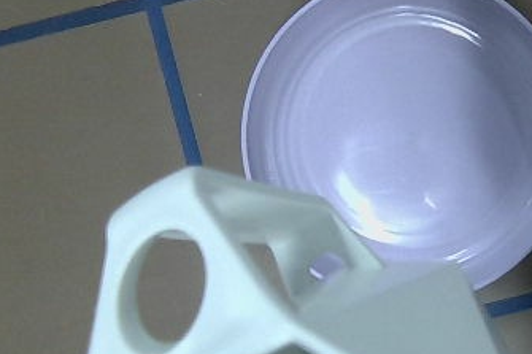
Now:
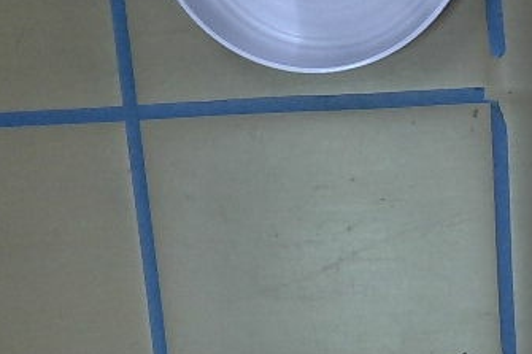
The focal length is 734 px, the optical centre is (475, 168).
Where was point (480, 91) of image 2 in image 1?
out of view
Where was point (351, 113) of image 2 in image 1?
hidden
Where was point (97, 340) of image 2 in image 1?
out of view
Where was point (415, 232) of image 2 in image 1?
out of view
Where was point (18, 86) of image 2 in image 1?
out of view
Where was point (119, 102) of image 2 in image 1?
out of view
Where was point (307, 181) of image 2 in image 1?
out of view
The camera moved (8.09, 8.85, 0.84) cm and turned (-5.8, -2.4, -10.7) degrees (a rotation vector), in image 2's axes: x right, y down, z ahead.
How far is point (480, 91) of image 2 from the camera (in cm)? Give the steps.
In image 1: out of view, so can't triangulate
Depth ≈ 46.0 cm
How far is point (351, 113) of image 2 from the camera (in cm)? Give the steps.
In image 1: hidden, so can't triangulate
Depth ≈ 46.9 cm
